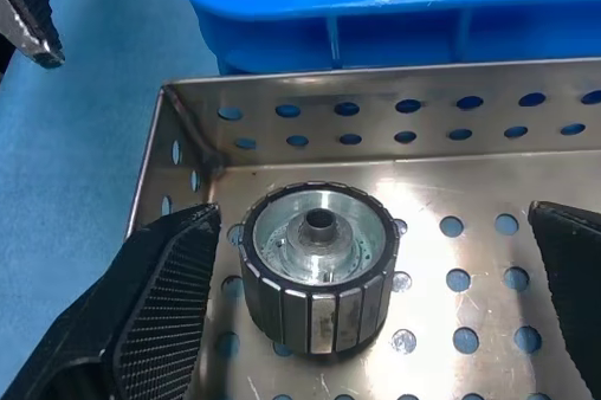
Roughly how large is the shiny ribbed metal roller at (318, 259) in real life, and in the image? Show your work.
True size: about 3.8 cm
Opposite edges: (318, 182), (318, 353)
Apparent size = 353 - 182 = 171 px
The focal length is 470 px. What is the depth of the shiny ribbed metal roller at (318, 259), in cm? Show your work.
Distance from the camera = focal length * true size / apparent size = 470 * 3.8 / 171 = 10.4 cm
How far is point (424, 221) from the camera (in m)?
0.13
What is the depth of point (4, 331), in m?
0.12
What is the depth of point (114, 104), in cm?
16.4
